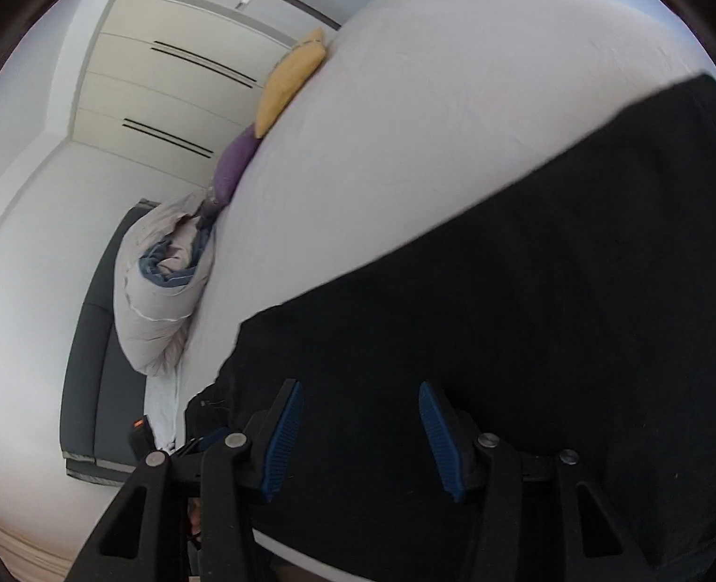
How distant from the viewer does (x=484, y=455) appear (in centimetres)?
6.5

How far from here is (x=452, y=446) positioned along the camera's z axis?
72 millimetres

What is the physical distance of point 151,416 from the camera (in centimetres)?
89.3

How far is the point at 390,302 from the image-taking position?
0.172 meters

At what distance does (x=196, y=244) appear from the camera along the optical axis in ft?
3.081

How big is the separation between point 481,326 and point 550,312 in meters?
0.034

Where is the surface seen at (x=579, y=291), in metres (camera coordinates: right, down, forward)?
(0.089, -0.001, 0.091)

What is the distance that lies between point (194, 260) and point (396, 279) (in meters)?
0.925

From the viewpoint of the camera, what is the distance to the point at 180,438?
2.391 ft

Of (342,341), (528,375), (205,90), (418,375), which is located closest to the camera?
(528,375)

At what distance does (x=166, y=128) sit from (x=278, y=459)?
2.596 m

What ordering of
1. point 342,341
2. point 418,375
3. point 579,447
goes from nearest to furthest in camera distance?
point 579,447 < point 418,375 < point 342,341

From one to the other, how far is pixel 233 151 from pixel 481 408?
3.881ft

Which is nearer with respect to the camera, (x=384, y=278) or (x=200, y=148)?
(x=384, y=278)

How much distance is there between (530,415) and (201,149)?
8.576 feet

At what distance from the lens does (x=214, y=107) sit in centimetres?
169.5

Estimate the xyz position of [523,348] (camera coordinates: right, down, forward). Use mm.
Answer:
(69, 23, 104)

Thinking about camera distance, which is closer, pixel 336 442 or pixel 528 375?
pixel 528 375

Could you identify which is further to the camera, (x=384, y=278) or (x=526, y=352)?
(x=384, y=278)

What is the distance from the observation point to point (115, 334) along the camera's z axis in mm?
1132

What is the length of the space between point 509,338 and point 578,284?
0.127 feet

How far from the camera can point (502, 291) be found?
0.119 metres

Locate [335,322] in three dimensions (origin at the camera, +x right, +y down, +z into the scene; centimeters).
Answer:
(-1.6, 2.3, 20.8)
